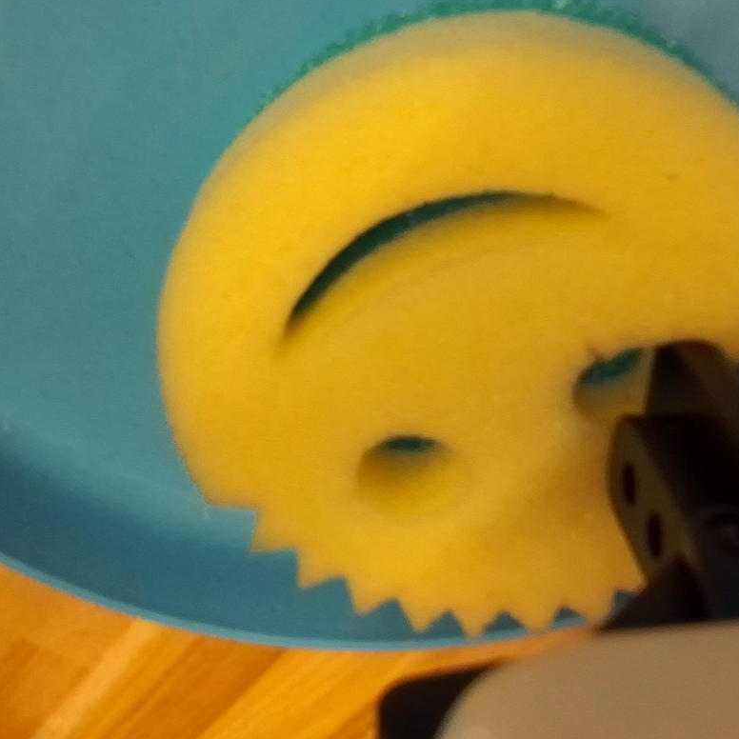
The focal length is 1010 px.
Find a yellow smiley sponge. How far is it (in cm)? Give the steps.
Position in the image: (500, 208)
Opposite edges: (300, 578), (635, 38)
Span in the image = √((635 − 300)² + (578 − 38)²) = 635 px
Actual span ≈ 9.7 cm
Depth = focal length × actual span ÷ span in the image = 1010 × 9.7 ÷ 635 = 15.4 cm
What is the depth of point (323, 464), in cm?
15.9
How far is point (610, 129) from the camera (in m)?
0.128
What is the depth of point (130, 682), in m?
0.252
